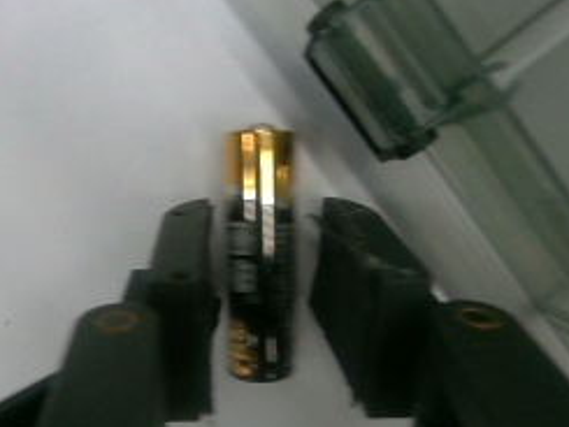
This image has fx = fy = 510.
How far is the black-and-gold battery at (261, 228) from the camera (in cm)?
8.9
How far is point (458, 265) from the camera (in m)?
0.107
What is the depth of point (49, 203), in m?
0.110
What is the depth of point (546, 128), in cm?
10.2
